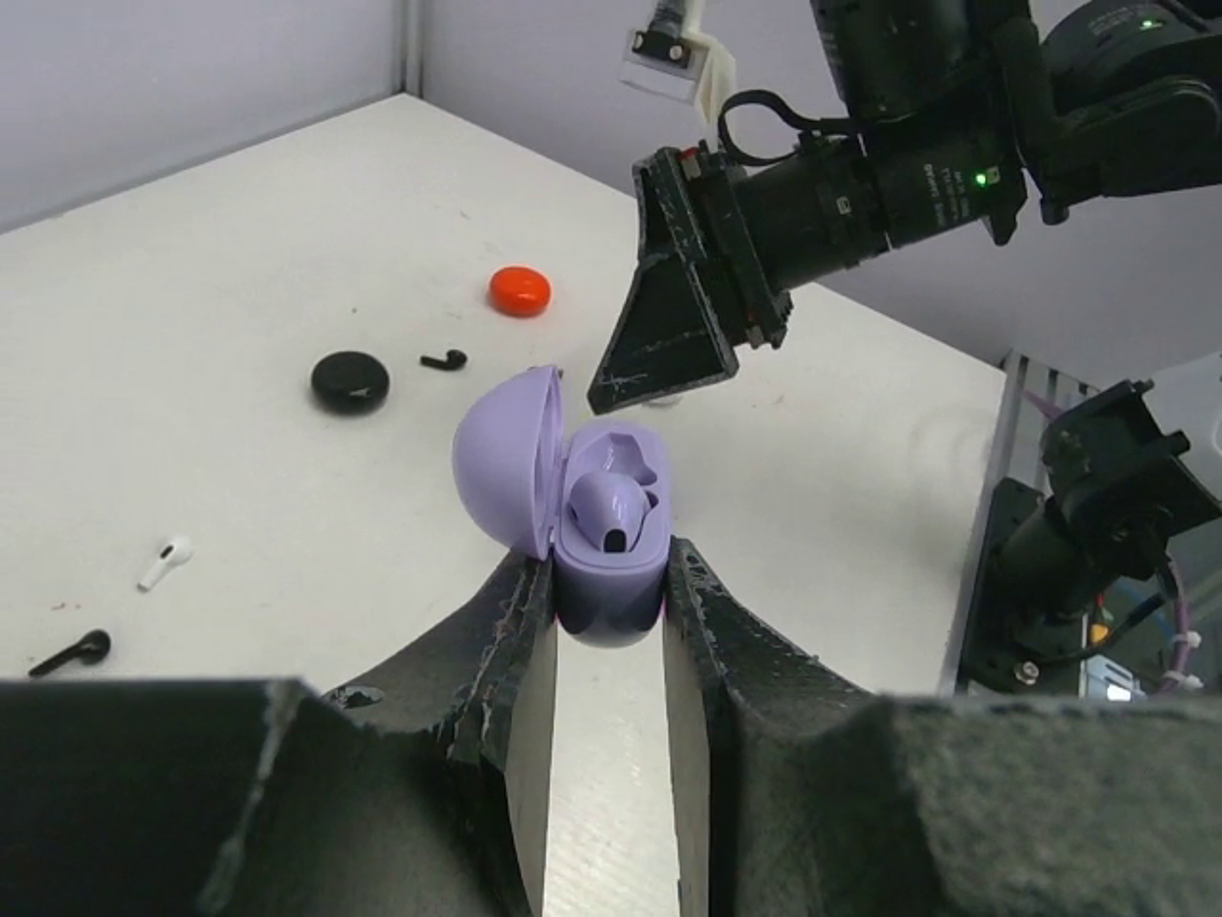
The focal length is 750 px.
> Could you tell me the width of the red round case at [518, 291]?
~4.9 centimeters
> The open lavender charging case at [592, 526] or the red round case at [518, 291], farther from camera?
the red round case
